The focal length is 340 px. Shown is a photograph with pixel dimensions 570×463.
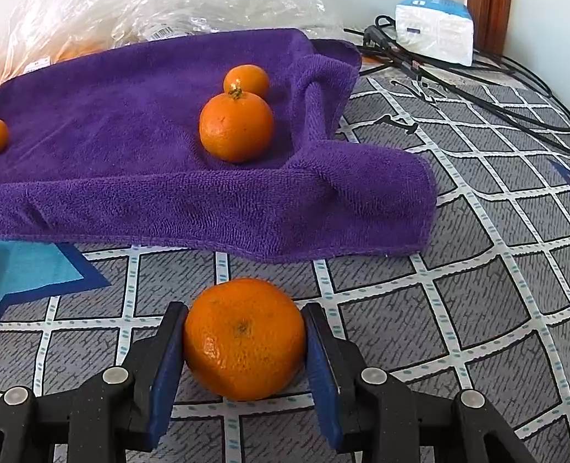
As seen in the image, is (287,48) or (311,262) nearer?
(311,262)

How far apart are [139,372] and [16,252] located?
0.465ft

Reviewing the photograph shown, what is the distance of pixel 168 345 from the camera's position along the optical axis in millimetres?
87

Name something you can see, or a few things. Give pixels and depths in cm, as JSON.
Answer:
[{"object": "mandarin", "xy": [244, 339], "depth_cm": 9.4}]

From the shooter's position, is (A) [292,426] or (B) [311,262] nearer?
(A) [292,426]

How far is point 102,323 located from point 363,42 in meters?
0.373

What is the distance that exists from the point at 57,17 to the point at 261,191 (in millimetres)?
406

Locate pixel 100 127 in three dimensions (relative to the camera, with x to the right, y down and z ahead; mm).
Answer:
(-138, -79, 221)

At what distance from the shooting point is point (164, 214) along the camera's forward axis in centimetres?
13.9

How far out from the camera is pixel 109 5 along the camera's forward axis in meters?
0.305

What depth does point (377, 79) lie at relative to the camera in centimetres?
25.4

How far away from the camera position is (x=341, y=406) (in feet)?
0.230

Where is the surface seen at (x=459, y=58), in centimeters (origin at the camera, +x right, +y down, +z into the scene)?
(19.5, -18.2, 29.7)

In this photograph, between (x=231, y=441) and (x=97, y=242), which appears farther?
(x=97, y=242)

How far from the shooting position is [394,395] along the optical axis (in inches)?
2.79

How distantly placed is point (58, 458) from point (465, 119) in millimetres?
317

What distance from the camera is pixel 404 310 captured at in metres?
0.128

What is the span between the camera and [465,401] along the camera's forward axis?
0.221ft
